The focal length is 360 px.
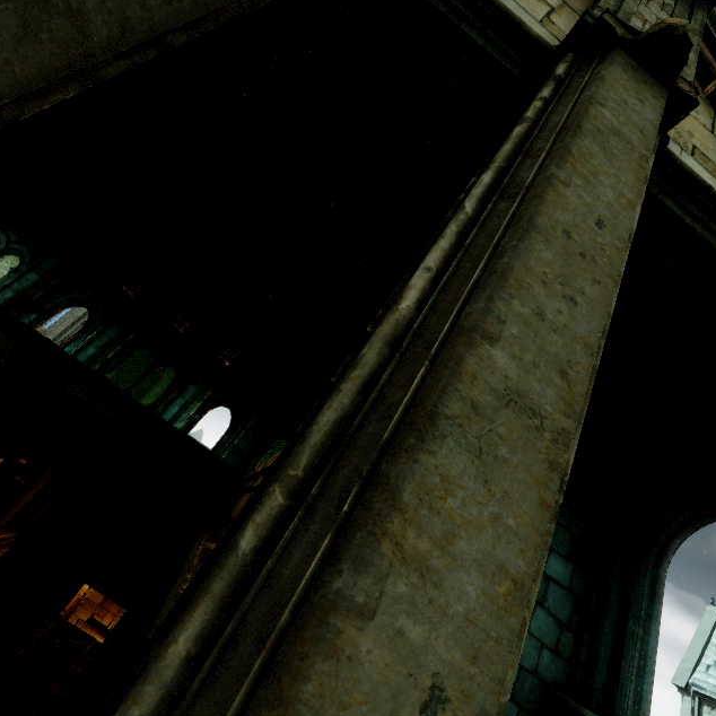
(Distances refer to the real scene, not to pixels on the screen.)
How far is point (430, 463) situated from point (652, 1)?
5.00 m

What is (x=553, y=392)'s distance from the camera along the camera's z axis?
1.18m

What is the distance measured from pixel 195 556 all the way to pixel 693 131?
20.2ft

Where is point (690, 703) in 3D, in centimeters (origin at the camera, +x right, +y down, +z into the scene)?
(1883, 1953, 2048)

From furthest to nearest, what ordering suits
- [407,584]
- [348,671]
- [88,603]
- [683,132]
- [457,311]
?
[88,603] → [683,132] → [457,311] → [407,584] → [348,671]

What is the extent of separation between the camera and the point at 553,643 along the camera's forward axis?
533 cm

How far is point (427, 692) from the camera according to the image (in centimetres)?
78

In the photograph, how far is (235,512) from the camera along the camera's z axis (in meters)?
5.34

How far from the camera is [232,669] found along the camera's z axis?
2.62 ft

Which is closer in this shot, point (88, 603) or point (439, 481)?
point (439, 481)

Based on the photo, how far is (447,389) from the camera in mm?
1051

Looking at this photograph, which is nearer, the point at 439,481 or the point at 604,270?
the point at 439,481

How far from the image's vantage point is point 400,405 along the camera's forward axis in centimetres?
110

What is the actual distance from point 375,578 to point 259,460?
13275 mm

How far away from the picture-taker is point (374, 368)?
3.90 ft

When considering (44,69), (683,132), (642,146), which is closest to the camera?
(44,69)

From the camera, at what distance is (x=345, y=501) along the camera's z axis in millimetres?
961

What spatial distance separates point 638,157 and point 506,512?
208 centimetres

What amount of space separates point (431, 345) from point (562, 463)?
54 centimetres

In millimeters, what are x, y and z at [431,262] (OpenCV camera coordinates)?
(293, -379, 1434)

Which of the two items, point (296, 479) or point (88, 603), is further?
point (88, 603)

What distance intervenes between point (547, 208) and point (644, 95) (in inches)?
62.0

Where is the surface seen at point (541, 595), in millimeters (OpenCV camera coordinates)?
(2797, 3623, 5514)
